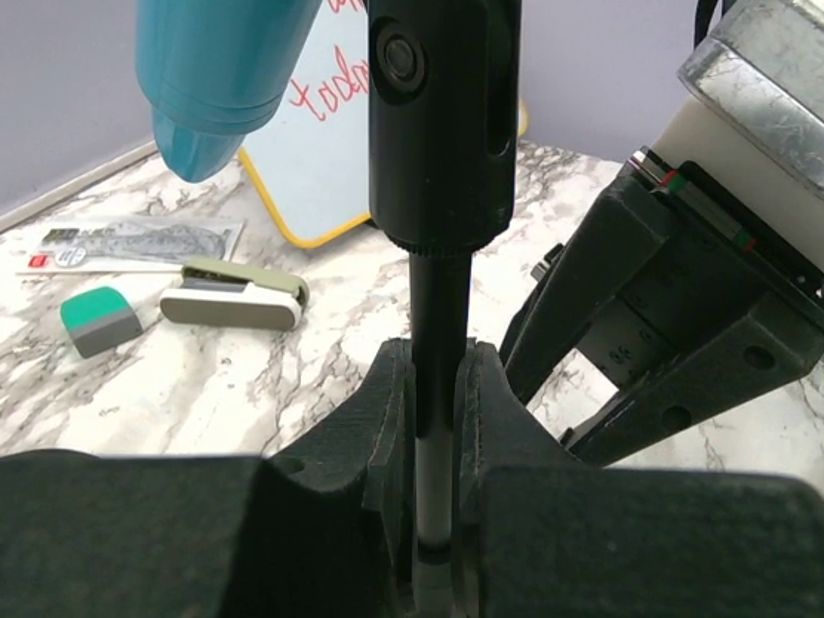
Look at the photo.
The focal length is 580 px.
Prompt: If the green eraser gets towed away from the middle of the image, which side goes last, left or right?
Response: right

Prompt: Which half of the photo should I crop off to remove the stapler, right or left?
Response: left

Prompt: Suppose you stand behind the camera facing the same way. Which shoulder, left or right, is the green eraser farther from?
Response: right

